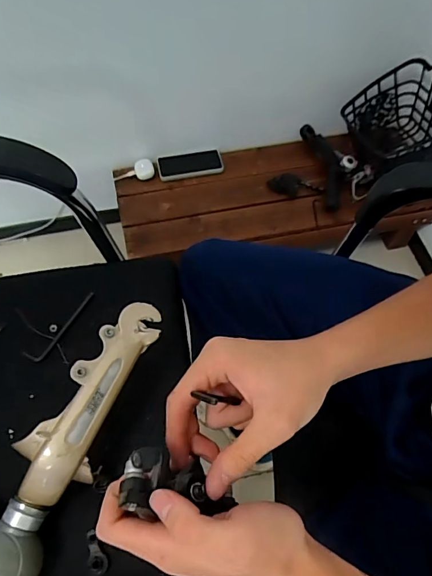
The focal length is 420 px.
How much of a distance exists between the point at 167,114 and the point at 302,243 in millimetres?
425

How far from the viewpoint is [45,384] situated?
522 millimetres

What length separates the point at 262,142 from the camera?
119.4cm

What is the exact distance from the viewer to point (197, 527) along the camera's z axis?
21.1 cm

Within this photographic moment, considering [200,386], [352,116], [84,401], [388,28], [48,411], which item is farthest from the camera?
[352,116]

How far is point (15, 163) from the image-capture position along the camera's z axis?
461 mm

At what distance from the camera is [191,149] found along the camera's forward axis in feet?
3.763

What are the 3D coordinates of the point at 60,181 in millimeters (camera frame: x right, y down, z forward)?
(-175, -114, 495)

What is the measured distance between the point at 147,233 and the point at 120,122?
0.245 m

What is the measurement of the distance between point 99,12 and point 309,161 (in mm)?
625

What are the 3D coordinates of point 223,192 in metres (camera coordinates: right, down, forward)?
(0.022, -0.226, 1.085)

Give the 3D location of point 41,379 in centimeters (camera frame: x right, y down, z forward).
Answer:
(-22.3, 12.3, 52.6)

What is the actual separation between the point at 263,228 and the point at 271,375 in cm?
79.6

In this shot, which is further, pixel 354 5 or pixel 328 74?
pixel 328 74

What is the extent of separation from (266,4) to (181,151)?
47.5 centimetres

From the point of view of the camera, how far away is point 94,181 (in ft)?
3.770

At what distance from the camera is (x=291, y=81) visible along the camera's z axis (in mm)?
987

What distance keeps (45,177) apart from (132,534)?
1.266 feet

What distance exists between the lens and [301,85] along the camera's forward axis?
1008 millimetres

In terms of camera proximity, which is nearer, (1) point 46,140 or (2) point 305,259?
(2) point 305,259

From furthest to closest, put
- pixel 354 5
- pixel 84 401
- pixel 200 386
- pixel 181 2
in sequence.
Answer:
pixel 354 5, pixel 181 2, pixel 84 401, pixel 200 386

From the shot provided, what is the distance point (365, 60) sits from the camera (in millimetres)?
1004

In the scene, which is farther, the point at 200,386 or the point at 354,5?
the point at 354,5
